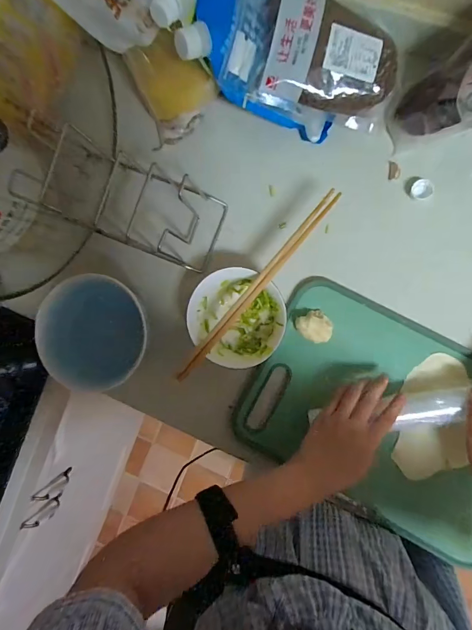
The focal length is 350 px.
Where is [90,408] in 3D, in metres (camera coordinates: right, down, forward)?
(-0.312, 0.199, 0.755)

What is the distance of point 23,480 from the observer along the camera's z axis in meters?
0.549

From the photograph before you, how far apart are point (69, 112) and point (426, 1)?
487 mm

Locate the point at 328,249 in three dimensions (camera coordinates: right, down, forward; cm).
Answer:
(12.8, -9.0, 48.6)

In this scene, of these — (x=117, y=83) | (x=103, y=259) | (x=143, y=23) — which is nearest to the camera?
(x=143, y=23)

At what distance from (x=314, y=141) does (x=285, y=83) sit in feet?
0.271

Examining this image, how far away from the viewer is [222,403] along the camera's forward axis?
49.8 cm

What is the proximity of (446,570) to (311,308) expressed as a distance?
1.193 feet

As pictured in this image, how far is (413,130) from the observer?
0.441 m

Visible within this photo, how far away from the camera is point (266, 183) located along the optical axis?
1.603ft

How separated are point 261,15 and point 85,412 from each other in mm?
738

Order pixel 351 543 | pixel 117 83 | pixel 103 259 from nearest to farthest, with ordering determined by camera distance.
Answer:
pixel 351 543
pixel 117 83
pixel 103 259

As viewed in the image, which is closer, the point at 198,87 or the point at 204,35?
the point at 204,35

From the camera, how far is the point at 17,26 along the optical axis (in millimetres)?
453

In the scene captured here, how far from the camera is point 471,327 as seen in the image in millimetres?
461

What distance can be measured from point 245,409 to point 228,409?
0.082ft

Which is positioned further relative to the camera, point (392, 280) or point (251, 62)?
point (392, 280)

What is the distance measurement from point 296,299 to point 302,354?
0.075 meters

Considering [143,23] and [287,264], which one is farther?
[287,264]

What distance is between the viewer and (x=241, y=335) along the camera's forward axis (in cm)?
48.3

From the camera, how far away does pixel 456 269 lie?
0.461 metres

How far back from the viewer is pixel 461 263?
459 millimetres

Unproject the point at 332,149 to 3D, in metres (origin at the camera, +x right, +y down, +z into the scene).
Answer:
(0.127, -0.219, 0.465)
